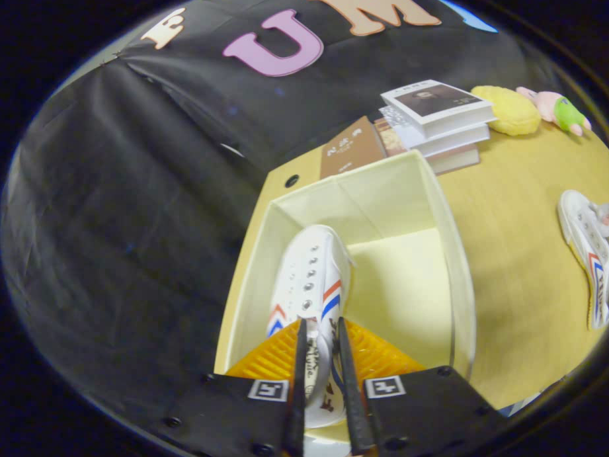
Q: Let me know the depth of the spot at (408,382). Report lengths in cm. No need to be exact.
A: about 5 centimetres
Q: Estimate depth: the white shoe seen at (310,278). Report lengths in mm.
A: about 168 millimetres
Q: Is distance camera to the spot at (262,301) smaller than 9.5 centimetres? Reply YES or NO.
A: NO
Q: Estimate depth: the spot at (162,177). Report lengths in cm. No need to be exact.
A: about 67 centimetres
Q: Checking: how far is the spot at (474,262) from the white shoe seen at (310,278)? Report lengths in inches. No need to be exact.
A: about 9 inches
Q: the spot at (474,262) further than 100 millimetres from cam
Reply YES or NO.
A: YES
